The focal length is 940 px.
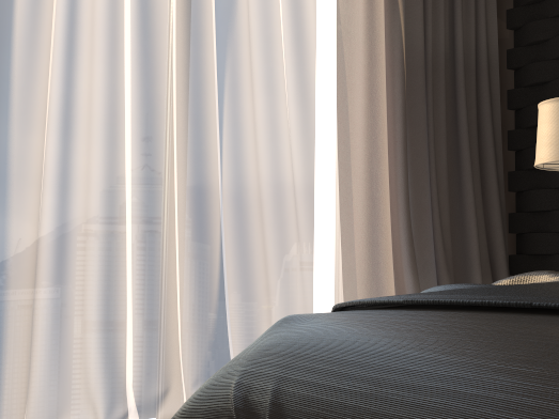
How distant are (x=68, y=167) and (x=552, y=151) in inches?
64.3

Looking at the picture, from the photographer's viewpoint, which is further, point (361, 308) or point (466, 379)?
point (361, 308)

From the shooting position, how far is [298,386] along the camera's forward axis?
1.63m

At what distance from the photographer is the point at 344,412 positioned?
1.46 m

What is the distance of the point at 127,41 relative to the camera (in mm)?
3394

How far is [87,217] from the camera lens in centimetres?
334

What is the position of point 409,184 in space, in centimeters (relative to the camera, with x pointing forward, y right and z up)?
(415, 57, 11)

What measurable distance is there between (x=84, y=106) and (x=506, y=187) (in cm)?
216

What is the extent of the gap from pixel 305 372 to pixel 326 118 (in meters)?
2.42

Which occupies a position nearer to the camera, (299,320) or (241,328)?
(299,320)

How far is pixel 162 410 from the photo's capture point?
3.45 metres

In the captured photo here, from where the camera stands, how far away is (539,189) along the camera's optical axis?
4199mm

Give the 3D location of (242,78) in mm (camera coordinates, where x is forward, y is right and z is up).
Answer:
(3703, -142, 508)

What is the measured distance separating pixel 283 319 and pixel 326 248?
195 centimetres

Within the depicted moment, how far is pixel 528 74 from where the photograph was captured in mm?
4288

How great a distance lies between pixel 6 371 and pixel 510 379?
7.47 ft

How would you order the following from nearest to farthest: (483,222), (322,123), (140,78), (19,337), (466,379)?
(466,379) → (19,337) → (140,78) → (322,123) → (483,222)

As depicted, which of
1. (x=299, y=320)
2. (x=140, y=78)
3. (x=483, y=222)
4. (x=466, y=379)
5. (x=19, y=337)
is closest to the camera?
(x=466, y=379)

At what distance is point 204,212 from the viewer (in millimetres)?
3586

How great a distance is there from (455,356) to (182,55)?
8.18 feet

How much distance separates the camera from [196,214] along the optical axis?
142 inches

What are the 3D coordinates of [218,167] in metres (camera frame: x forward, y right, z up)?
(3.60, -0.22, 0.16)

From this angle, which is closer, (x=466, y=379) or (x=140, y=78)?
(x=466, y=379)
